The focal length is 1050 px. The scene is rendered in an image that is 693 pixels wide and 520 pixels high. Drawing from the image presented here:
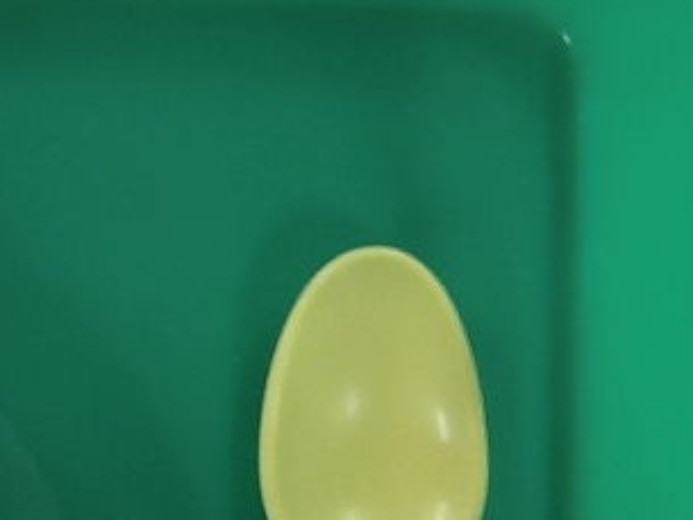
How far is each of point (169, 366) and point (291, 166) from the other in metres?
0.037

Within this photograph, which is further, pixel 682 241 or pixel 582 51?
pixel 582 51

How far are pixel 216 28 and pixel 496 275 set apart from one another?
2.32 inches

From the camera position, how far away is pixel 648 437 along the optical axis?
152 mm

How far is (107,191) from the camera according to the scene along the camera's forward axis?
0.164 metres

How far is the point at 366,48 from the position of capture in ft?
0.553

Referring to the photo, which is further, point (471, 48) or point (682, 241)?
point (471, 48)

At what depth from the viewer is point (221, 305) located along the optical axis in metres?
0.164

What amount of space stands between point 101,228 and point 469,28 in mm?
66

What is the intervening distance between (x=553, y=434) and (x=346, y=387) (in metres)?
0.036

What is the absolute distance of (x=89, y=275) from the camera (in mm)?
162

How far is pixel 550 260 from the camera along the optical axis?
6.67 inches

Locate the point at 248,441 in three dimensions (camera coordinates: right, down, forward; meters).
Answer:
(-0.015, 0.028, 0.163)

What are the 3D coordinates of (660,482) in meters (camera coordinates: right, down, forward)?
(0.044, 0.031, 0.149)

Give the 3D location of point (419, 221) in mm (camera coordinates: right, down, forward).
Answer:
(11, -6, 168)

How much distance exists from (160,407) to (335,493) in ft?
0.102

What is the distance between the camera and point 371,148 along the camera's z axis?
0.168 meters

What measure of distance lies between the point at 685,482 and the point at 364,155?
0.068 meters

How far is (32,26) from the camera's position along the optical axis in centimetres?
16.4

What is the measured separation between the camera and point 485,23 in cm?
17.0
